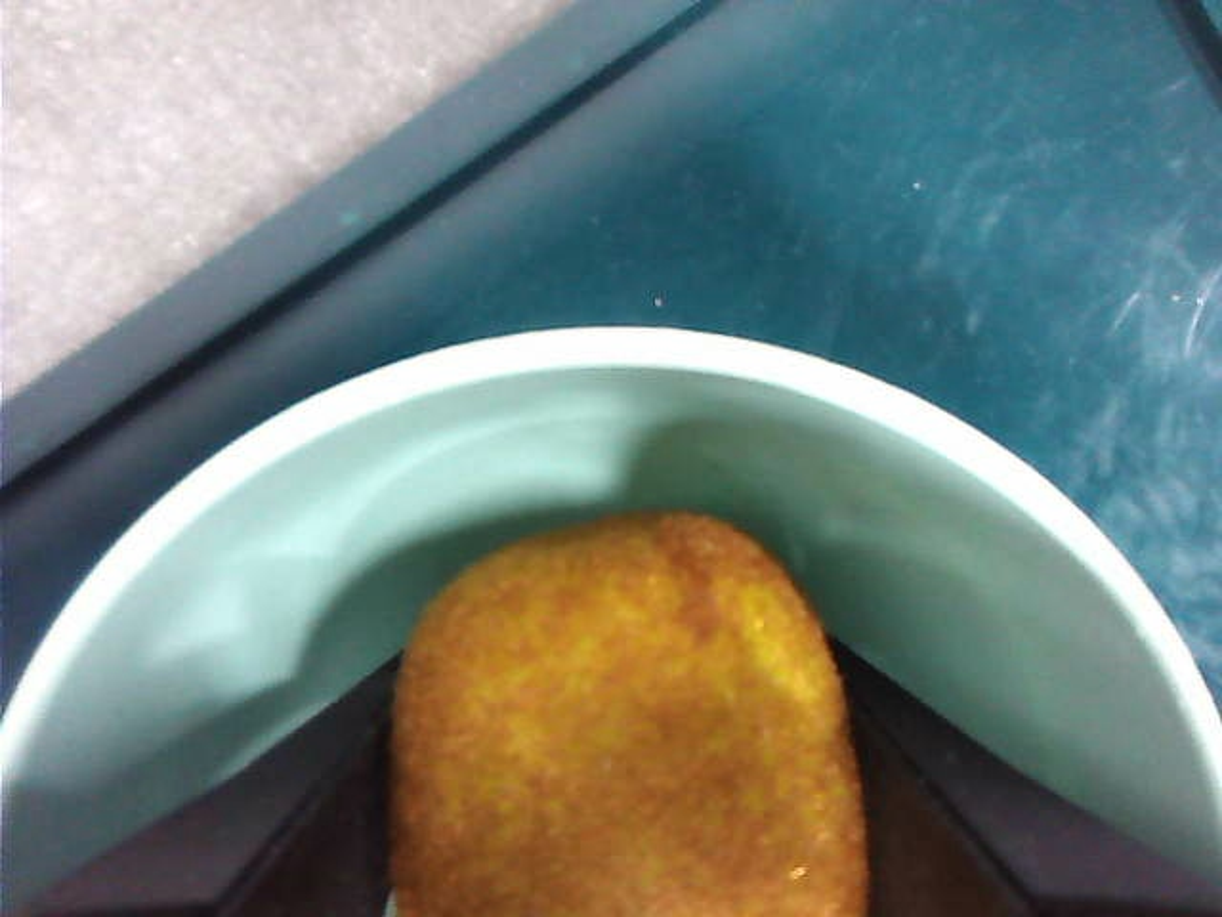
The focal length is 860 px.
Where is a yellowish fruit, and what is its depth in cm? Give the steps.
Pixel: (629, 726)
Opposite edges: (394, 714), (846, 714)
Size in pixels = 846 - 394 = 452 px
Physical size ≈ 5.2 cm
Depth = focal length · physical size / size in pixels = 860 · 5.2 / 452 = 9.9 cm
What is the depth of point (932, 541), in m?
0.102
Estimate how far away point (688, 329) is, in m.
0.137
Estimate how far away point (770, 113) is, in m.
0.135
